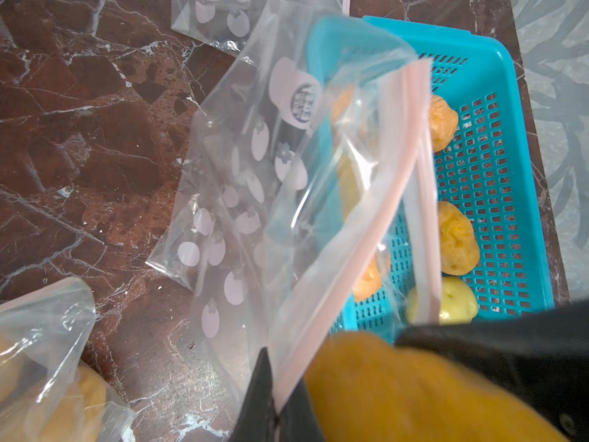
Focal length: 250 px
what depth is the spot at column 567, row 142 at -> From where the picture was taken, the spot at column 567, row 142 is about 51.1 cm away.
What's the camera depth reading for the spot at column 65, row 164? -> The spot at column 65, row 164 appears at a camera distance of 22.3 cm.
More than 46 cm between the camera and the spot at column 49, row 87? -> nope
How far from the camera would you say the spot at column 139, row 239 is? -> The depth of the spot at column 139, row 239 is 24.2 cm.
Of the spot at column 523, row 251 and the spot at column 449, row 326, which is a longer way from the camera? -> In this photo, of the spot at column 523, row 251 and the spot at column 449, row 326, the more distant one is the spot at column 523, row 251.
